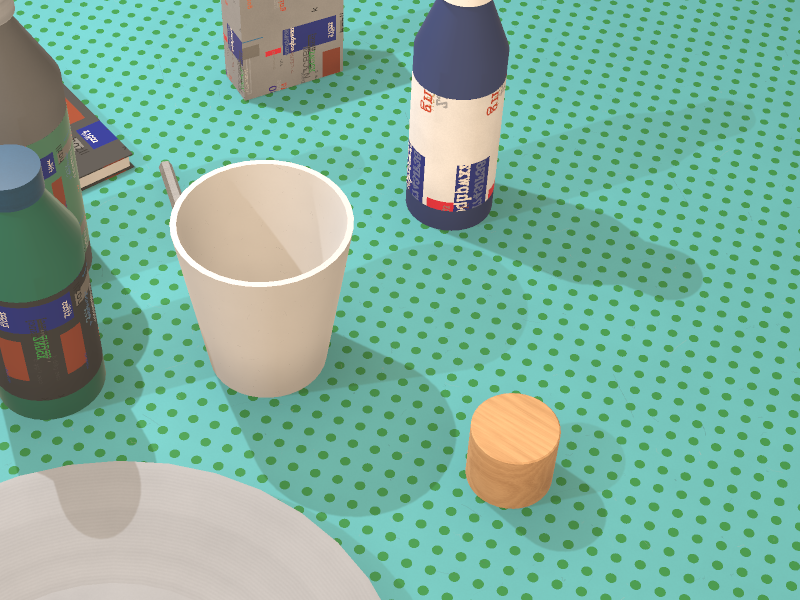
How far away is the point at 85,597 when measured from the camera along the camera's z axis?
2.076 feet

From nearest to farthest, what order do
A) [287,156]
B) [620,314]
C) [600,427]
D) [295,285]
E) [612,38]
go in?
[295,285] < [600,427] < [620,314] < [287,156] < [612,38]

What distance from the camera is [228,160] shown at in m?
0.84

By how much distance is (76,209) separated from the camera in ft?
2.42

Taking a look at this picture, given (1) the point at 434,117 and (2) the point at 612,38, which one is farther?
(2) the point at 612,38

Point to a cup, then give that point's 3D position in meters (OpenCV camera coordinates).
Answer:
(264, 244), at (-0.069, -0.028, 0.729)

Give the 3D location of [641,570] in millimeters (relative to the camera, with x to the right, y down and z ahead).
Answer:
(111, 124, 657)

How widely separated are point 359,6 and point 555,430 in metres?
0.40

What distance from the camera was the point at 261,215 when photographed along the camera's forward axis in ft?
2.35

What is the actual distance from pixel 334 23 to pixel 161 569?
37.6 cm

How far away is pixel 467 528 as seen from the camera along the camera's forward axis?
67.0 cm

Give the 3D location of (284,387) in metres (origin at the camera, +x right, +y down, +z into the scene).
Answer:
(-0.058, 0.044, 0.714)

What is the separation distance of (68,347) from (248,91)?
0.26 metres

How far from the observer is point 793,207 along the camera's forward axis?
830 millimetres

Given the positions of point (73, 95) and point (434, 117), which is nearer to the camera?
point (434, 117)

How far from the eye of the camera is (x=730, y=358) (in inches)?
29.46

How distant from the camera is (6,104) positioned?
2.187 ft

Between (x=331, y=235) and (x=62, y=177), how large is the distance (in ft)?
0.46
